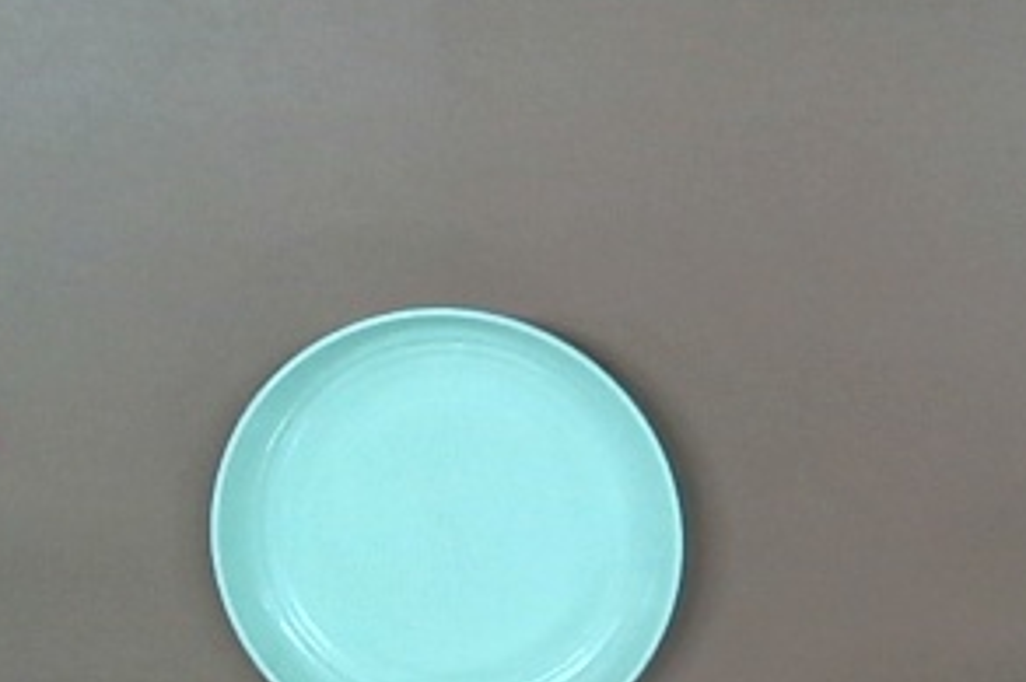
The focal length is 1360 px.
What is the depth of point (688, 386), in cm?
58.2
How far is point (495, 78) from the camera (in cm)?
55.8
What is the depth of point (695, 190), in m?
0.565
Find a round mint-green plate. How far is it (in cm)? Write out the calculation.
Position in the image: (449, 536)
Edge pixels: (211, 536), (681, 536)
Size in pixels = 681 - 211 = 470 px
Real size: about 19.8 cm
Depth = focal length * real size / size in pixels = 1360 * 19.8 / 470 = 57.3 cm
